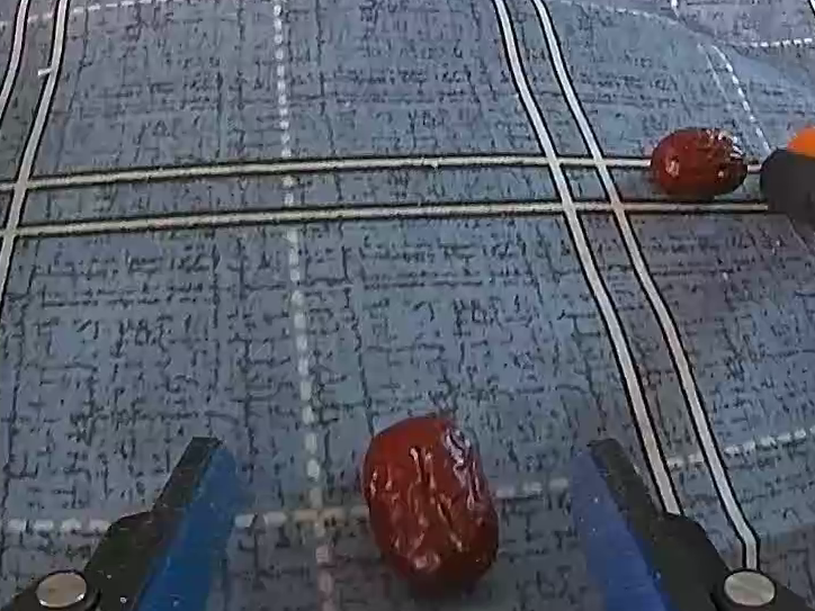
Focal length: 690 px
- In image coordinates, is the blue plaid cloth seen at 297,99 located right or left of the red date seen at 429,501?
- left
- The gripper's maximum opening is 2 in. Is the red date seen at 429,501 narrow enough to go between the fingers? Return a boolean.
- true
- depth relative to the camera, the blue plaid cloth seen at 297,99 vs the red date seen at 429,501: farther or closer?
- farther
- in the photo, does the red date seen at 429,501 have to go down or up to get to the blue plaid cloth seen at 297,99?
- up
